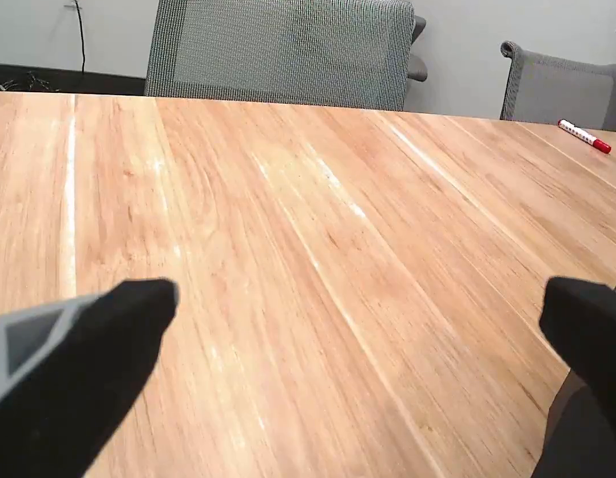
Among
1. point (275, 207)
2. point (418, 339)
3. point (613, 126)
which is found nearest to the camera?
point (418, 339)

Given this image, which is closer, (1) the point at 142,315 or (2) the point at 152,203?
(1) the point at 142,315

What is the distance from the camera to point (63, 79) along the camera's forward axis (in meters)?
2.358

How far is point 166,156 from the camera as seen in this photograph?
604 millimetres

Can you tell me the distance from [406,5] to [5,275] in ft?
2.600

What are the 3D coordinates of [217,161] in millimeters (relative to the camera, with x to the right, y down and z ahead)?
(-103, -82, 622)

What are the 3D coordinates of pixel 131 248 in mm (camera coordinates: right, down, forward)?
(-144, 10, 463)

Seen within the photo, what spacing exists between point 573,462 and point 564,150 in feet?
3.024

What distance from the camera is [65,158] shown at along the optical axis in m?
0.551

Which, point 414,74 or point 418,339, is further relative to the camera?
point 414,74

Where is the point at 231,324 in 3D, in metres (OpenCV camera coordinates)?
(-0.055, 0.063, 0.416)

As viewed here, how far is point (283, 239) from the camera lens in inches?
20.60

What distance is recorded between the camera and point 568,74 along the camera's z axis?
1168 mm

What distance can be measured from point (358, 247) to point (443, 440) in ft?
0.707

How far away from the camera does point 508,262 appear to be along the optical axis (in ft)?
1.910

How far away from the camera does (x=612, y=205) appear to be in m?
0.801

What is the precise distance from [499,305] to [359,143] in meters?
0.339

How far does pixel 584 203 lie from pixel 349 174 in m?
0.374

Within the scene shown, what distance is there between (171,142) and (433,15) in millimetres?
2005

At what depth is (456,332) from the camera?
1.526ft

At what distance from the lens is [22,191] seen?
0.491 metres

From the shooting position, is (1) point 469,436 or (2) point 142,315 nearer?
(2) point 142,315

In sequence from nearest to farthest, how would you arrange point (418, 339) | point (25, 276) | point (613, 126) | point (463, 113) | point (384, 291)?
point (25, 276)
point (418, 339)
point (384, 291)
point (613, 126)
point (463, 113)
